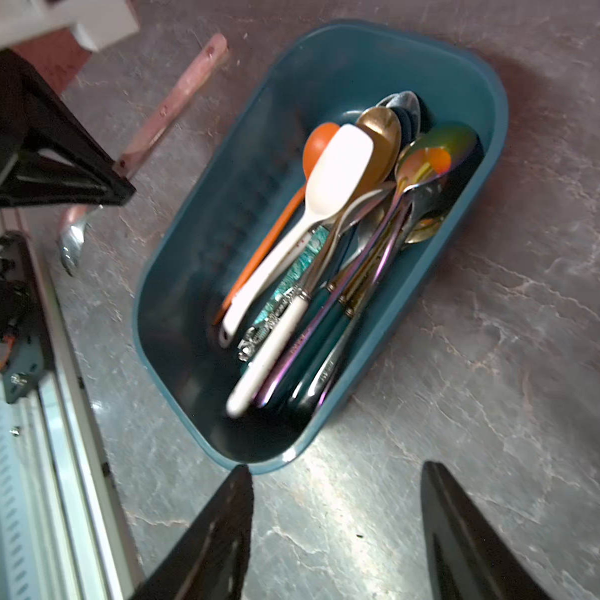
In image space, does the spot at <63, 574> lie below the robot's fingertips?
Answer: Yep.
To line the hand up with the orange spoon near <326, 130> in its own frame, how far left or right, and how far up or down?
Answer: 9 millimeters to the left, then 77 millimeters up.
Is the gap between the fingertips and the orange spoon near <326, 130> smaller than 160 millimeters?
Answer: Nope.
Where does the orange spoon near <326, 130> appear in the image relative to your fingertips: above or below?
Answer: Above.
